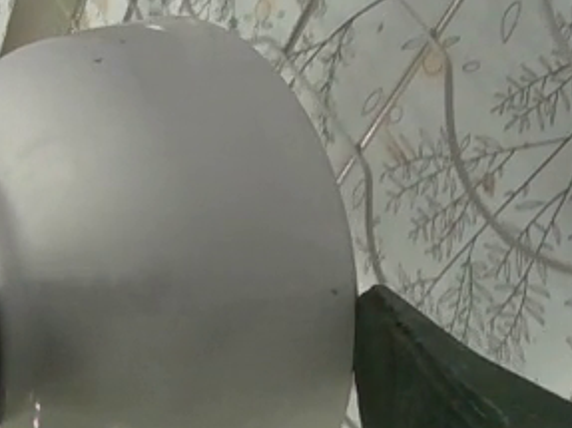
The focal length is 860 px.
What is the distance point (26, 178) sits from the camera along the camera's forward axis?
0.135 metres

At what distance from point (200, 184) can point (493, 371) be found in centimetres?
5.3

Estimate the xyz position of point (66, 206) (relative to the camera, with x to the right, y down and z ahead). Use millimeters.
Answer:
(-35, -1, 132)

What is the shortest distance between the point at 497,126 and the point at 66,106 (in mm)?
149

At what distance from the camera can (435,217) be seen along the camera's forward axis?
27.4 cm

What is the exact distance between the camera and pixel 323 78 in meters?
0.310

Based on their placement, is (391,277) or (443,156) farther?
(391,277)

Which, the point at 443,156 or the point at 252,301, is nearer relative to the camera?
the point at 252,301

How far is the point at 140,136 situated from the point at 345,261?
0.131ft

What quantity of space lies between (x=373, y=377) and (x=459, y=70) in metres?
0.150

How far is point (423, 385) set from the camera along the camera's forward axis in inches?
4.16

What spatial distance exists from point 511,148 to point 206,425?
14.6 cm

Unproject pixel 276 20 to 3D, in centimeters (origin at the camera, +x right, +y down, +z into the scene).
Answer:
(-0.5, -7.4, 32.9)

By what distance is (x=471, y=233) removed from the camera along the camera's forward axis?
26.4 cm

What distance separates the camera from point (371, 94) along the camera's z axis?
0.291 metres

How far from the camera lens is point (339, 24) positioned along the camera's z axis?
0.989ft

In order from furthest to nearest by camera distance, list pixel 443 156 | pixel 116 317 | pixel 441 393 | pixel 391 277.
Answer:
pixel 391 277 → pixel 443 156 → pixel 116 317 → pixel 441 393

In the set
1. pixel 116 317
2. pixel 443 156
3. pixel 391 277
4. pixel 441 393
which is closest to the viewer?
pixel 441 393

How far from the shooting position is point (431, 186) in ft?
0.900

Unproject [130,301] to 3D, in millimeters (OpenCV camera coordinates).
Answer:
(-24, 13, 130)

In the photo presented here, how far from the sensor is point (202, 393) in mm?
134

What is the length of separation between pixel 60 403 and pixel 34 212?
0.100 feet
